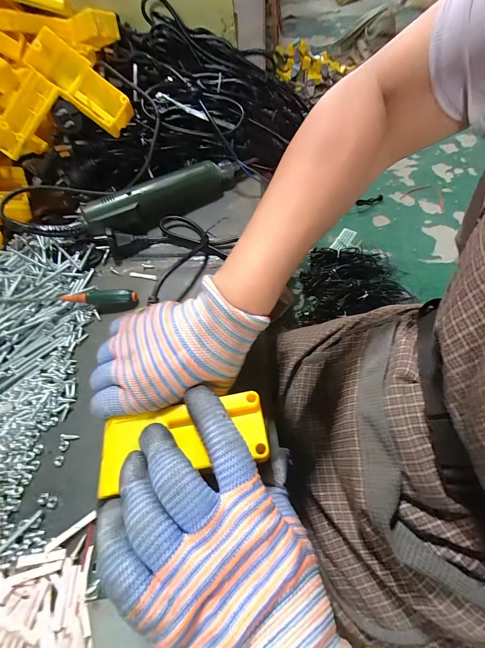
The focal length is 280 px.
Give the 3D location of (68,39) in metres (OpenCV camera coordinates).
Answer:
(-0.247, -0.403, 0.399)

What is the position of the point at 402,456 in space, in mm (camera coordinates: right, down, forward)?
(130, 108, 230)

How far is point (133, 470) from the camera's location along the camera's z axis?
0.520 feet

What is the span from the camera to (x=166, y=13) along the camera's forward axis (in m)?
0.419

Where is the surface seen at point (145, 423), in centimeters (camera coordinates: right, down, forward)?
(-6.5, 6.7, 18.9)

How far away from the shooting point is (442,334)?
7.23 inches

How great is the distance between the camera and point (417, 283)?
125.5 centimetres

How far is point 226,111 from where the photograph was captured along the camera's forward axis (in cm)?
39.8

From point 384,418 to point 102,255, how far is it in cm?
35.2

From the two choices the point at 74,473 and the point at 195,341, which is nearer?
the point at 195,341

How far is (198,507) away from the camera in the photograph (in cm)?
13.7

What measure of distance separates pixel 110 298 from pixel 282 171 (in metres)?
0.207

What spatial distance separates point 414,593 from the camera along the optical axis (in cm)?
24.0

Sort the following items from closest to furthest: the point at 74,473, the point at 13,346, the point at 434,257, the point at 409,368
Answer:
1. the point at 74,473
2. the point at 409,368
3. the point at 13,346
4. the point at 434,257

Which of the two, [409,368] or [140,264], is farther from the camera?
[140,264]

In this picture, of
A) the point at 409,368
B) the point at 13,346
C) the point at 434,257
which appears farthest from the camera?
the point at 434,257

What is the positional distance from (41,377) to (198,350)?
17.8cm

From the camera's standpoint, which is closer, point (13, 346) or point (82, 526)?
point (82, 526)

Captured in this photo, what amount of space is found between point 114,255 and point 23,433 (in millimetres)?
206

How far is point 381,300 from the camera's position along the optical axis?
1.175 m

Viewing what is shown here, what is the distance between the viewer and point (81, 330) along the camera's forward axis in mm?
290

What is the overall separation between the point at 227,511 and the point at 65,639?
0.443 ft

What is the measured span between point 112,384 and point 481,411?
0.228 meters
